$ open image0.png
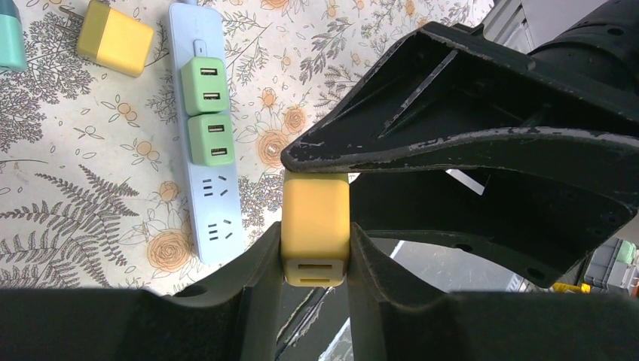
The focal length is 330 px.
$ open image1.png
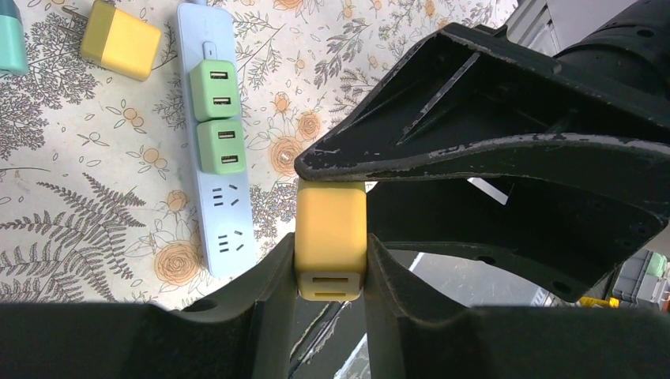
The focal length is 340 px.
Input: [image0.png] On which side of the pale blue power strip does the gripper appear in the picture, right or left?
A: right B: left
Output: A
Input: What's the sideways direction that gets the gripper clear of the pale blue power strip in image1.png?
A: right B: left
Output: A
